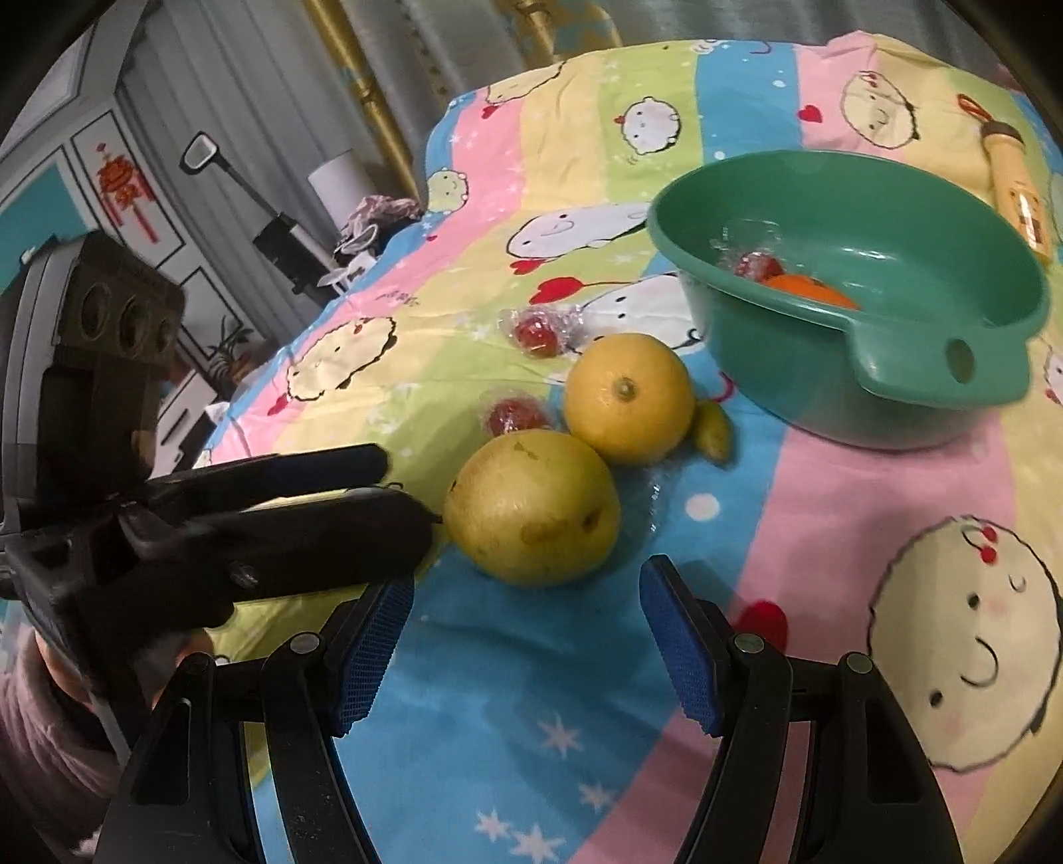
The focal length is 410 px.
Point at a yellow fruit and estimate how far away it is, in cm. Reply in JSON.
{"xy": [533, 508], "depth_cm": 11.6}
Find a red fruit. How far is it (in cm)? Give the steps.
Location: (515, 415)
Edges: (486, 420), (543, 410)
Apparent span = sqrt((543 - 486)**2 + (420 - 410)**2) = 58 px
True span ~ 2.8 cm
Depth = focal length * true span / apparent span = 410 * 2.8 / 58 = 19.8 cm
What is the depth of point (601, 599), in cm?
13.6
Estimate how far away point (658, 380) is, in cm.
13.3
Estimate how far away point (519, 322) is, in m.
0.23
